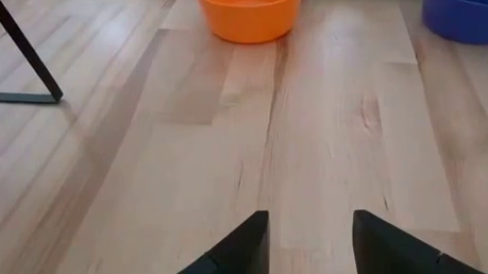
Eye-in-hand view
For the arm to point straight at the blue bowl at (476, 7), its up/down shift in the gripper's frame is 9.0cm up.
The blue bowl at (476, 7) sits 33.3cm from the gripper's fingertips.
